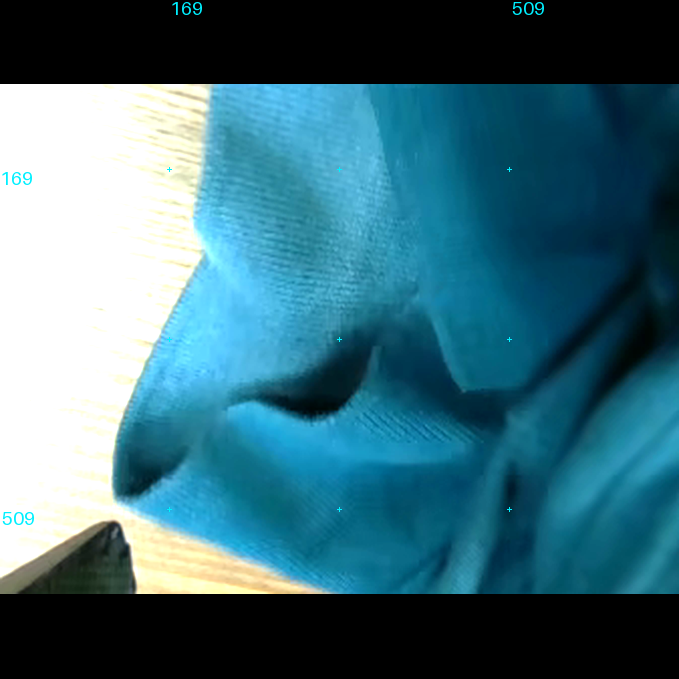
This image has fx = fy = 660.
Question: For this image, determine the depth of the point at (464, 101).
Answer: 12.4 centimetres

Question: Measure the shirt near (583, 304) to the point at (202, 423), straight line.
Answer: 9.5 centimetres

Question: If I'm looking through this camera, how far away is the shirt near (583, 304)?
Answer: 14.7 centimetres

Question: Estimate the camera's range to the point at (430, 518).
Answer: 18.2 centimetres

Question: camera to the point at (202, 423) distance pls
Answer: 16.4 centimetres

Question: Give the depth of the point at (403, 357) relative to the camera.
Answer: 15.4 centimetres

